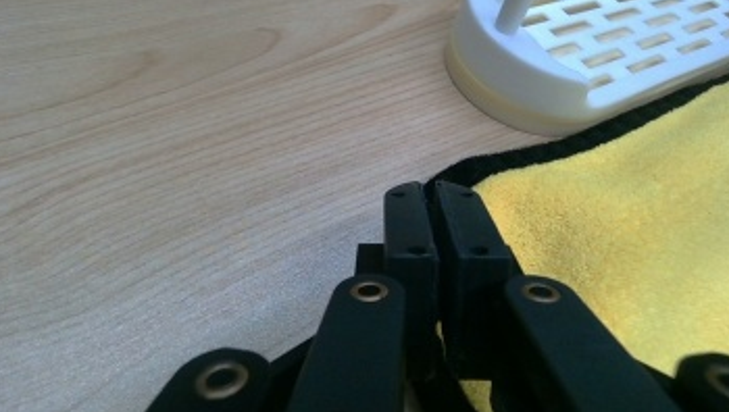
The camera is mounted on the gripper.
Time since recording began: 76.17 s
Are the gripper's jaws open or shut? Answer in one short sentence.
The gripper's jaws are shut, or very nearly so.

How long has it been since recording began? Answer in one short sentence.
It has been 76.17 seconds since recording began.

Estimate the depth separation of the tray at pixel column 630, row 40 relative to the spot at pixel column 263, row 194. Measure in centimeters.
About 4.5 centimeters.

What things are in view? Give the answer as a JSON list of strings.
["black gripper", "yellow cloth with black edging", "white slotted tray or rack", "light wood-grain surface"]

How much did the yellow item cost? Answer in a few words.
Can't tell from the photo.

